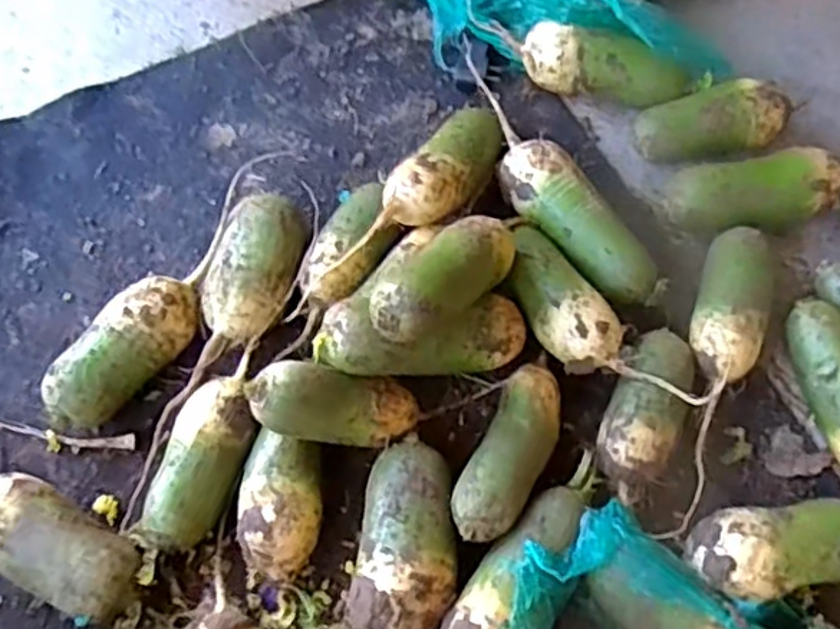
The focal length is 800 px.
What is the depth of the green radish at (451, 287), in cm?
64.9
